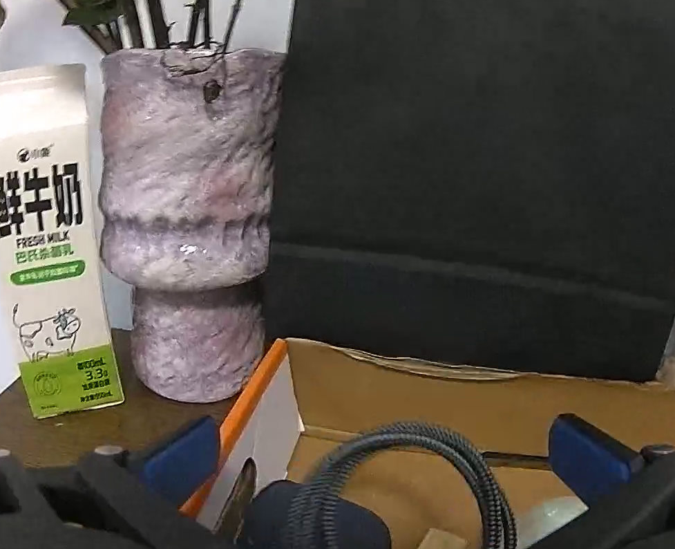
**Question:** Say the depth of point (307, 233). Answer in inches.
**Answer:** 11.8

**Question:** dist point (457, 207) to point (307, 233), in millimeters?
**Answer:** 87

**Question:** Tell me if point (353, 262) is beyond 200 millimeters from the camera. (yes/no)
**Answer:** Yes

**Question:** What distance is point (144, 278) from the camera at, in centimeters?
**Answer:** 30.6

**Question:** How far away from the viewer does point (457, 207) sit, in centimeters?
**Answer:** 27.9

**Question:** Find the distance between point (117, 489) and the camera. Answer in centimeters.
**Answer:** 8.0

